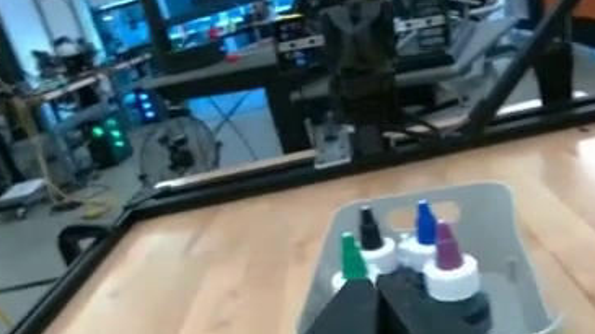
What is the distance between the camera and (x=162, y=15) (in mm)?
1251

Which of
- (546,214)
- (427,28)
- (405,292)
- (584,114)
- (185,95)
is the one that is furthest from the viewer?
(185,95)

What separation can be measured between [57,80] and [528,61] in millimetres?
4587

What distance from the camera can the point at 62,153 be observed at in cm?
448.6

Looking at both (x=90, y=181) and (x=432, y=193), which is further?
(x=90, y=181)

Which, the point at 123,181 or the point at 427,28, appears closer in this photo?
the point at 427,28

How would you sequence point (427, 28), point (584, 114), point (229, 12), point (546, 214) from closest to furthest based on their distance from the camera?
point (546, 214) < point (427, 28) < point (584, 114) < point (229, 12)

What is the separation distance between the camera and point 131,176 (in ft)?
14.146

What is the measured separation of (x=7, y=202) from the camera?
417.1 cm

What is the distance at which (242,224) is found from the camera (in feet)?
2.268

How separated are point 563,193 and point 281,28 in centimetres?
34.7

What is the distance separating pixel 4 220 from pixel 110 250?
13.053 feet

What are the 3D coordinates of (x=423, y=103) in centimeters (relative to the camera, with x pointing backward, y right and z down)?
(-100.1, 23.8, -11.9)

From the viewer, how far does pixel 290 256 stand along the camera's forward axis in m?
0.568

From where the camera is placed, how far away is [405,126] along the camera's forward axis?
0.776m

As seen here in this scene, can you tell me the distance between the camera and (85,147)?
4.749 metres

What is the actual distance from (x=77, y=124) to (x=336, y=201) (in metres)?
4.361

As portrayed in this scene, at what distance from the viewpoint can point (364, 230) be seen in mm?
314

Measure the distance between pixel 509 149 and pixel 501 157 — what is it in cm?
2.9

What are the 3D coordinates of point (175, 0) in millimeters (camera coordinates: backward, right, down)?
(-1281, -287, -391)

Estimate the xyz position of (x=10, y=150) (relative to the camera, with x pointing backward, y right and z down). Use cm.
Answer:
(-439.0, -233.5, -12.7)

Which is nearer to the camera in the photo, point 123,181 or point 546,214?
point 546,214

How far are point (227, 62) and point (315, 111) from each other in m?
0.280
